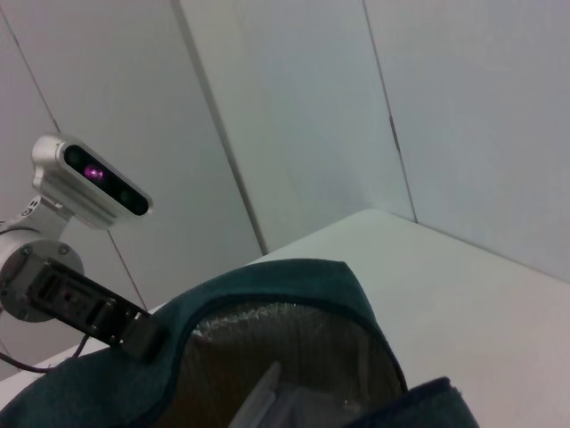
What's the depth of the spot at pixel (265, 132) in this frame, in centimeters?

~103 centimeters

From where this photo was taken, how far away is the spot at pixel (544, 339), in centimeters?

~48 centimeters

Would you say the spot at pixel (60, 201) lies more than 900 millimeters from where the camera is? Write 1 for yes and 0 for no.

0

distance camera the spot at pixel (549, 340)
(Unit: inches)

~19 inches

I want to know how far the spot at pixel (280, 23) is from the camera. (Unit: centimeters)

~77 centimeters

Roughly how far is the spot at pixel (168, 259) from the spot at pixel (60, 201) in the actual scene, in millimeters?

~1030 millimeters

